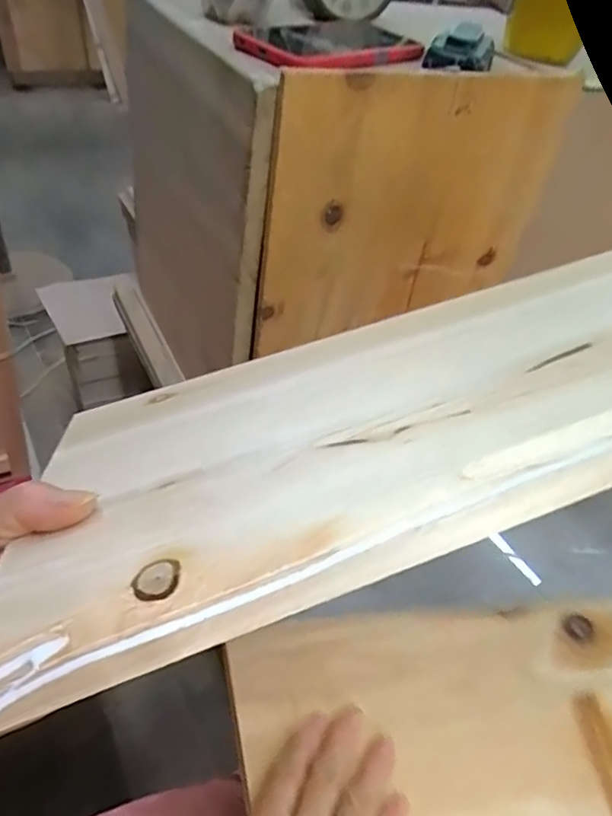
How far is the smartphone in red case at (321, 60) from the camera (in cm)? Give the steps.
Edge pixels: (233, 46), (420, 58)
Real size ≈ 15.0 cm
Size in pixels = √((420 − 233)² + (58 − 46)²) = 187 px
Focal length ≈ 600 px
Distance = focal length × real size ÷ size in pixels = 600 × 15.0 ÷ 187 = 48.1 cm
